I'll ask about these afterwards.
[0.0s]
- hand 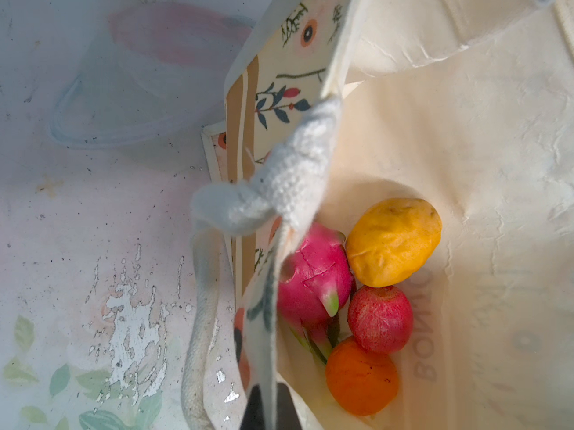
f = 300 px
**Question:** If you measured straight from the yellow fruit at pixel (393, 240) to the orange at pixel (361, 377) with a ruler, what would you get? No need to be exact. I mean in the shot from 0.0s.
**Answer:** 11 centimeters.

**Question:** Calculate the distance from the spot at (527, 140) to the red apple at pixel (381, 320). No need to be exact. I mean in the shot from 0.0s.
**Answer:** 16 centimeters.

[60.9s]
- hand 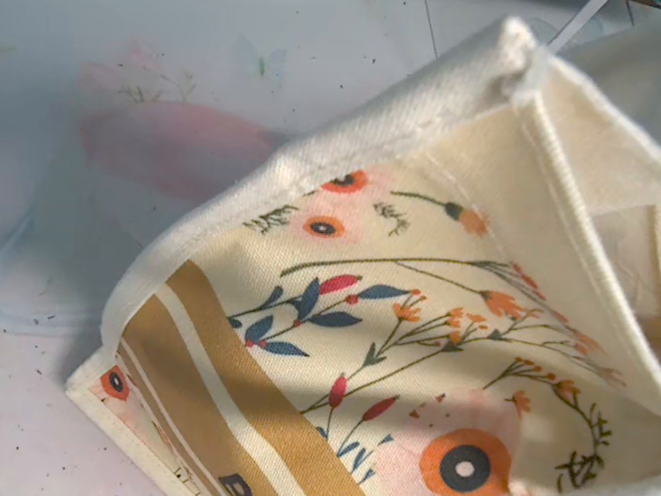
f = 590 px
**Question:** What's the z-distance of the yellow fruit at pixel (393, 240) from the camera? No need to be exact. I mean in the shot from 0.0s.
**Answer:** 24 centimeters.

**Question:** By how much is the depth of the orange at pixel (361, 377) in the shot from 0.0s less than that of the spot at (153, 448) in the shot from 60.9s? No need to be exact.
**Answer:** 10 centimeters.

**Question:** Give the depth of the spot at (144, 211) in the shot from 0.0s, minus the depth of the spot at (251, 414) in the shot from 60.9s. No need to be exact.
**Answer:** 8 centimeters.

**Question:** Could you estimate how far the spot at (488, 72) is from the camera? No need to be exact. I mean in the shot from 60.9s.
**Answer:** 10 centimeters.

